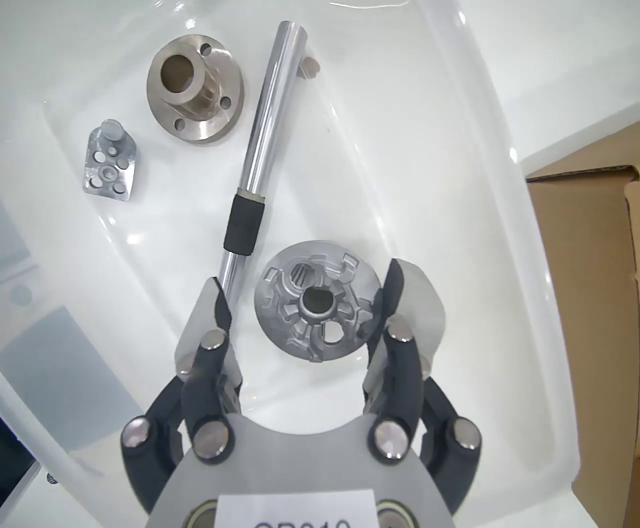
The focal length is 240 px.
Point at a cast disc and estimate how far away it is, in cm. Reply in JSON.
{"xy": [317, 307], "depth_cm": 12.1}
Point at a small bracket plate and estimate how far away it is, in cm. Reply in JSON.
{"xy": [110, 160], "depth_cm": 14.7}
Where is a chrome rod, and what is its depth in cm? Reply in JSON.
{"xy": [260, 145], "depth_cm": 13.3}
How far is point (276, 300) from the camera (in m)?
0.124
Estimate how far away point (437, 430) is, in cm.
7.4
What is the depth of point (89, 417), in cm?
20.6
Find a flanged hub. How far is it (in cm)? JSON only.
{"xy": [195, 82], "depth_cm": 12.0}
